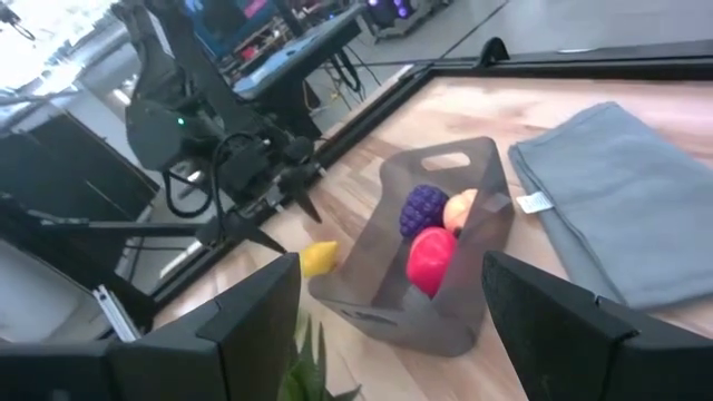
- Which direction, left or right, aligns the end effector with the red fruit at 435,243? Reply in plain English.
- The side of the gripper that the red fruit at 435,243 is on is the right.
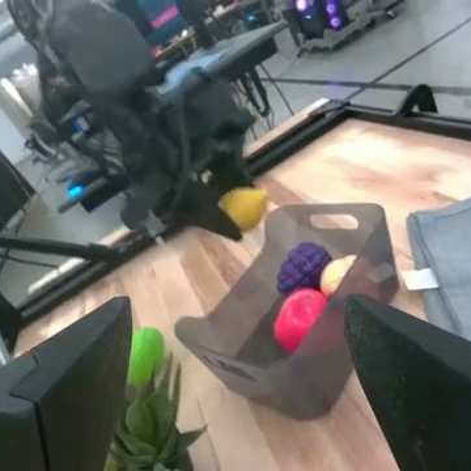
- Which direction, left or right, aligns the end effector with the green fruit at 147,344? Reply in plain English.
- The side of the gripper that the green fruit at 147,344 is on is the left.
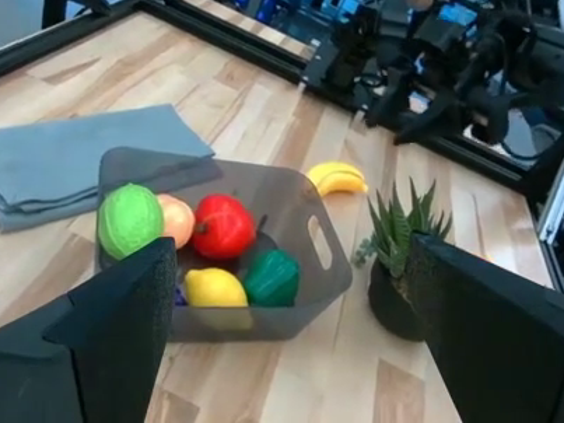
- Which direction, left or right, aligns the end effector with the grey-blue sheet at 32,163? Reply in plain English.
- The side of the gripper that the grey-blue sheet at 32,163 is on is the left.
